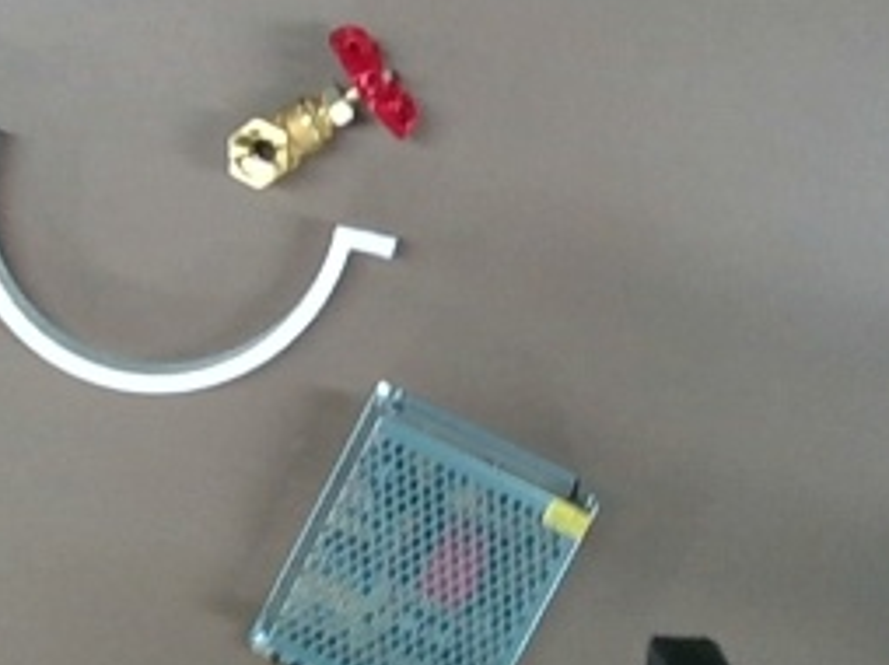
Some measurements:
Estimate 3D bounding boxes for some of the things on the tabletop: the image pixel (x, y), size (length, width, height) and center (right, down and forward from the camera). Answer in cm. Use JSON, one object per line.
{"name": "brass valve", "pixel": [264, 152], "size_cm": [7.5, 4.7, 4.5], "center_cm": [-5.0, -8.4, 54.8]}

